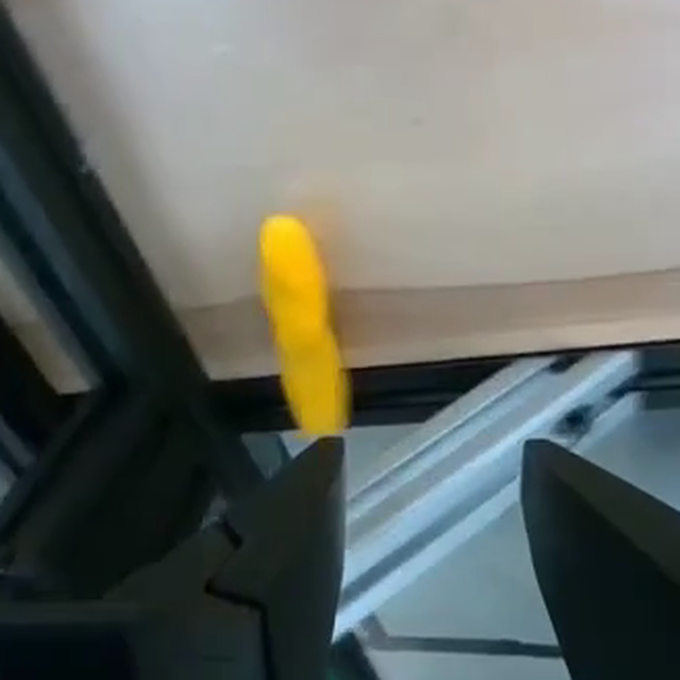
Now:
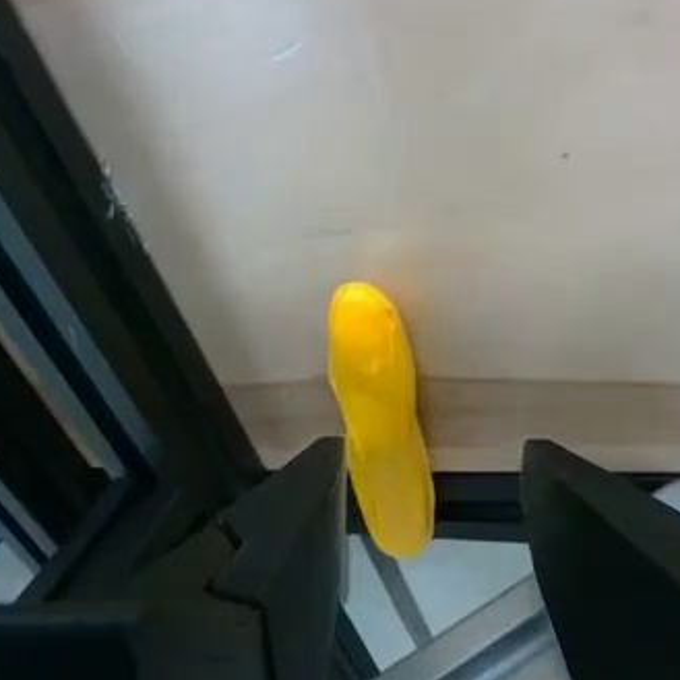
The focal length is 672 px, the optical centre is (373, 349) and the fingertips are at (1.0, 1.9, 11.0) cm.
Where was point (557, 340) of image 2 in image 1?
[431, 254]
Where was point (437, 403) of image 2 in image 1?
[347, 311]
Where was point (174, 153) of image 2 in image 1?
[135, 119]
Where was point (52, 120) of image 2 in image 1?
[36, 94]
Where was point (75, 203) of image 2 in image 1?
[57, 163]
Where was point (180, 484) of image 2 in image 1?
[143, 395]
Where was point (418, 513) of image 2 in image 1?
[338, 407]
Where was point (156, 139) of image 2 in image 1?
[121, 108]
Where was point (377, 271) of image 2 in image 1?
[295, 207]
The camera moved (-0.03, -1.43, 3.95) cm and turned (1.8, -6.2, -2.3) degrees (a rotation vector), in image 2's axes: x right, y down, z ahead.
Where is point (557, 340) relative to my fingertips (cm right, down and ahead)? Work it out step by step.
Same point in image 1: (431, 254)
Lens distortion: small
Corrected for the turn = (431, 254) rotated by (-1.8, 6.2, 2.3) degrees = (508, 278)
Disparity in y = 278 - 340 = -62 px
Pixels from centre = 278 - 349 = -71 px
Depth = (focal length * move down - pixels from centre * move ahead) / disparity = (672 * (-1.43) - (-71) * 3.95) / (-62) = (-960.96 - (-280.45)) / (-62) = -680.51 / (-62) = 11.0 cm
Right of the camera = (x - centre x) * depth / focal length = (557 - 373) * 11.0 / 672 = 3.0 cm
Down from the camera = (y - centre y) * depth / focal length = (340 - 349) * 11.0 / 672 = -0.1 cm
Offset = (right, down, depth) - fingertips = (3.0, -0.1, 11.0) - (1.0, 1.9, 11.0) = (2.0, -2.0, 0.0) cm
Would closing now pinch that exact spot? no
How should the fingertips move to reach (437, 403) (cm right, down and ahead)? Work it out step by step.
Same point in image 1: (347, 311)
Lens distortion: small
Corrected for the turn = (347, 311) rotated by (-1.8, 6.2, 2.3) degrees = (421, 333)
Disparity in y = 333 - 403 = -70 px
Pixels from centre = 333 - 349 = -16 px
Depth = (focal length * move down - pixels from centre * move ahead) / disparity = (672 * (-1.43) - (-16) * 3.95) / (-70) = (-960.96 - (-63.2)) / (-70) = -897.76 / (-70) = 12.8 cm
Right of the camera = (x - centre x) * depth / focal length = (437 - 373) * 12.8 / 672 = 1.2 cm
Down from the camera = (y - centre y) * depth / focal length = (403 - 349) * 12.8 / 672 = 1.0 cm
Offset = (right, down, depth) - fingertips = (1.2, 1.0, 12.8) - (1.0, 1.9, 11.0) = (0.2, -0.9, 1.8) cm
Would closing now pinch that exact spot? no
